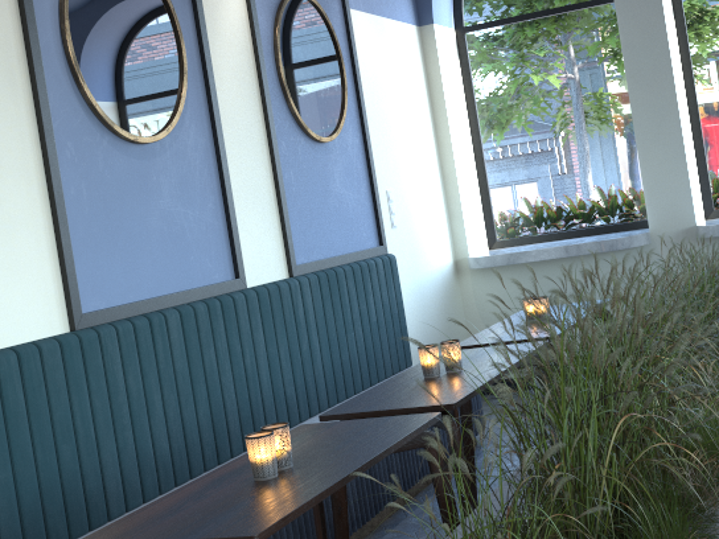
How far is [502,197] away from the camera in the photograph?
8722 millimetres

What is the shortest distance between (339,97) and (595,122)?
2.40 metres

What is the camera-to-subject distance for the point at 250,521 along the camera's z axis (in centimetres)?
273

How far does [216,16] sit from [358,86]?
1.60 m

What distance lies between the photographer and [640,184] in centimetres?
831

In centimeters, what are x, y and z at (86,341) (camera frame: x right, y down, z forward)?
(-99, 26, 434)

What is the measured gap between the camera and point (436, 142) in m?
8.34

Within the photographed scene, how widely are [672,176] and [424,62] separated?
6.34 ft

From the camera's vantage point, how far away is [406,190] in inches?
302

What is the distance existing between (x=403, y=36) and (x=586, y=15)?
55.0 inches

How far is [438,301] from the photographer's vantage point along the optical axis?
26.1 ft

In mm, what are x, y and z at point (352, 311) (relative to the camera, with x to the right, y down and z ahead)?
(-38, 227, 6476)

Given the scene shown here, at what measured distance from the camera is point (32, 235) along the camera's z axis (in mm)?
4256

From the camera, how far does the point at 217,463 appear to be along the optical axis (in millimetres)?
5048

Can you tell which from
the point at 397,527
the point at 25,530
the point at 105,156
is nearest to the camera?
the point at 25,530

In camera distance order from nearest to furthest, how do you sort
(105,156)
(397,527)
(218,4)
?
(105,156) < (397,527) < (218,4)

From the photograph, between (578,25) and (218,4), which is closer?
(218,4)

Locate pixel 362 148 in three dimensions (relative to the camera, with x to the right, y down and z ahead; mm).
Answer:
(21, -734, 7091)

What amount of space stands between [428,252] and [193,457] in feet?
11.0

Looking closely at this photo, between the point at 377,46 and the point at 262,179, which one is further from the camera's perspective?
the point at 377,46

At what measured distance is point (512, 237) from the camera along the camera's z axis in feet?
28.6

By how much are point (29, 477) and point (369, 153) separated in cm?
361

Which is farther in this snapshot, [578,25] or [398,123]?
[578,25]
